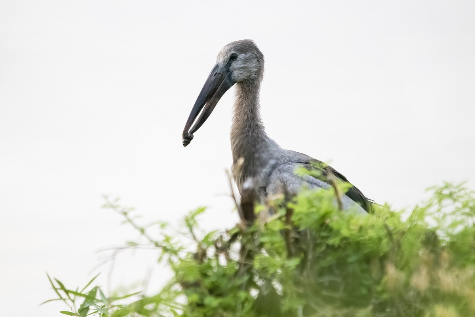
In this photo, of the spot at column 332, row 229 and the bird, the one closer to the camera is the spot at column 332, row 229.
The spot at column 359, row 240 is at a depth of 0.80 metres.
The distance from the camera to the spot at column 250, row 54 is 1.52 metres.
The distance from the camera to the spot at column 262, row 158 is 1.38 metres.
Measured in 3D, the distance from the spot at column 359, row 240 to the bird at pixel column 253, row 138 is 0.63 metres.
